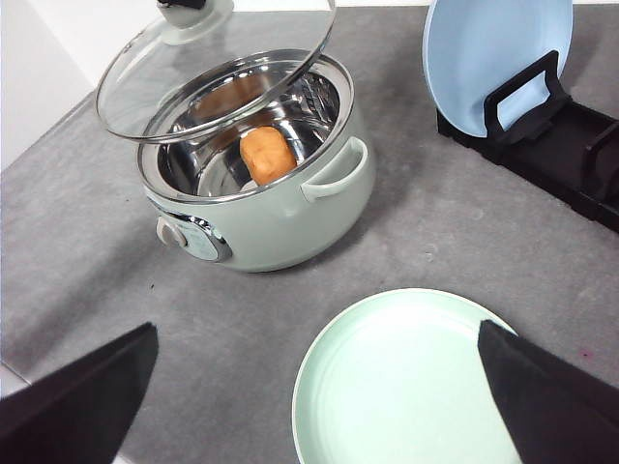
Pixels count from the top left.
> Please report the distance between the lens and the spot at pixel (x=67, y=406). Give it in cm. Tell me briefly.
It's 7.8 centimetres away.
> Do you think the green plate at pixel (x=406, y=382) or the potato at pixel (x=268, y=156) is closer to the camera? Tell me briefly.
The green plate is the nearer one.
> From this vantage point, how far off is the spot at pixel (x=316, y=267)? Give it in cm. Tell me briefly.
Approximately 47.8 centimetres.
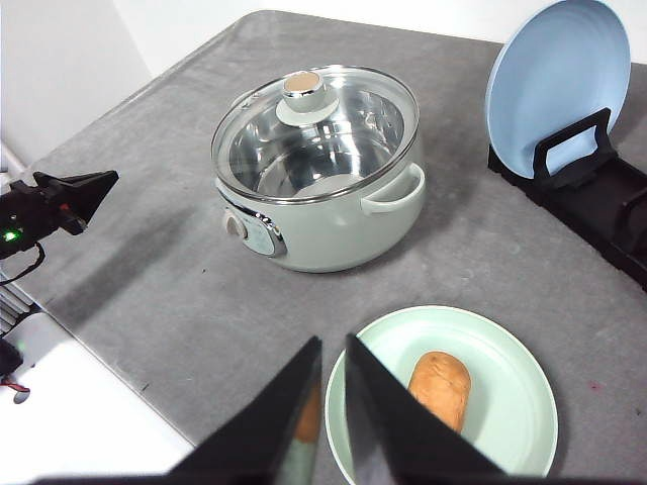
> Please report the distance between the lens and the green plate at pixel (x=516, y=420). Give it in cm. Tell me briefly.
It's 40.4 centimetres away.
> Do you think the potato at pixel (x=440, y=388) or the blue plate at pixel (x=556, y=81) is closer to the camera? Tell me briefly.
The potato is the nearer one.
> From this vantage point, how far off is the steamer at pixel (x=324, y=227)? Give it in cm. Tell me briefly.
Approximately 46.6 centimetres.
